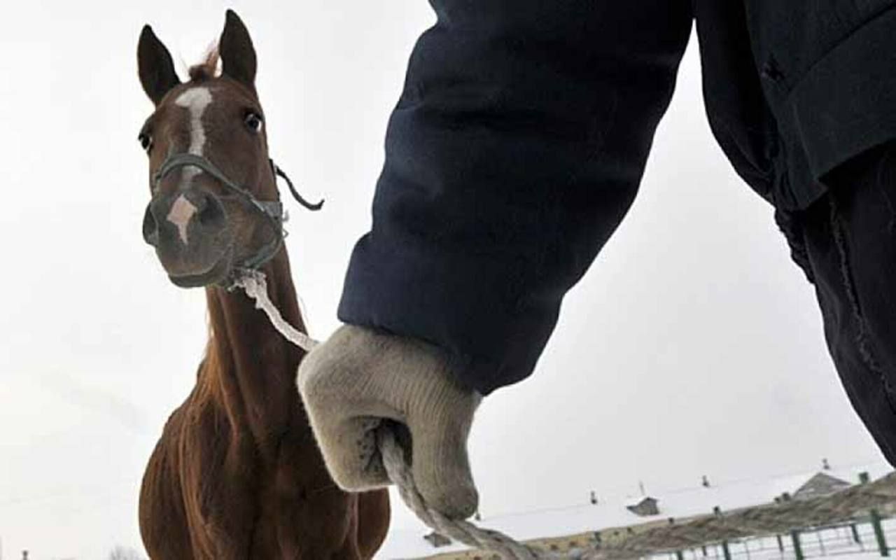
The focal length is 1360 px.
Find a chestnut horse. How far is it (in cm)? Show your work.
Pixel: (246, 365)
Endpoints: (227, 15), (263, 557)
Size in the image = sqrt((263 - 227)**2 + (557 - 15)**2) = 543 px
Actual size ~ 104.0 cm
Distance from the camera = focal length * actual size / size in the image = 1360 * 104.0 / 543 = 260.5 cm
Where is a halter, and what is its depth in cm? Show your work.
Pixel: (245, 198)
Endpoints: (171, 155), (285, 232)
Size in the image = sqrt((285 - 171)**2 + (232 - 155)**2) = 138 px
Actual size ~ 26.1 cm
Distance from the camera = focal length * actual size / size in the image = 1360 * 26.1 / 138 = 257.2 cm
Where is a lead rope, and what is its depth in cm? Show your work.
Pixel: (397, 453)
Endpoints: (236, 278), (505, 558)
Size in the image = sqrt((505 - 236)**2 + (558 - 278)**2) = 388 px
Actual size ~ 38.4 cm
Distance from the camera = focal length * actual size / size in the image = 1360 * 38.4 / 388 = 134.6 cm
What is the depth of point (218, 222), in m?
2.456
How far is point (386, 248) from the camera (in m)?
1.372
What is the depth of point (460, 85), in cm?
137.3
